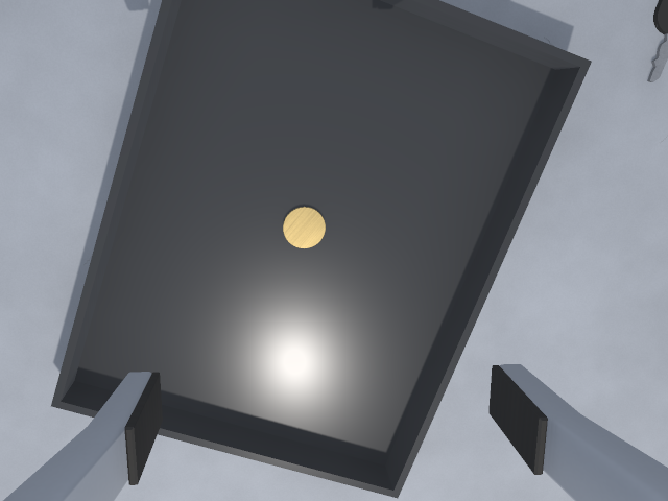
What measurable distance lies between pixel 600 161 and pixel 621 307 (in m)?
0.087

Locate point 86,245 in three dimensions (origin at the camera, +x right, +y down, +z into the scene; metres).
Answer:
(-0.130, -0.002, 0.291)

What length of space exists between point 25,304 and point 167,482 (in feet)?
0.435

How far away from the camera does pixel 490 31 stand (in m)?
0.268

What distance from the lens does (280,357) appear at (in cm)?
31.8

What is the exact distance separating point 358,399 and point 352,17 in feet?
0.674

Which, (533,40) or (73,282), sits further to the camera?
(73,282)

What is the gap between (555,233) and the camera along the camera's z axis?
0.323 metres

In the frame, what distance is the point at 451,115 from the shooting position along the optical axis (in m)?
0.297

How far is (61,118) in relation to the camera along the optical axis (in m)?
0.274

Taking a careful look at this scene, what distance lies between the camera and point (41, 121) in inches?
10.77

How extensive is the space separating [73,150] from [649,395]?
1.170 ft

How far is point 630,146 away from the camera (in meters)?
0.316

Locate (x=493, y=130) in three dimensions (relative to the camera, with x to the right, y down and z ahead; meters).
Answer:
(0.082, -0.062, 0.301)

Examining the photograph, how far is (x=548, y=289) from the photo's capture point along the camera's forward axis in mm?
331
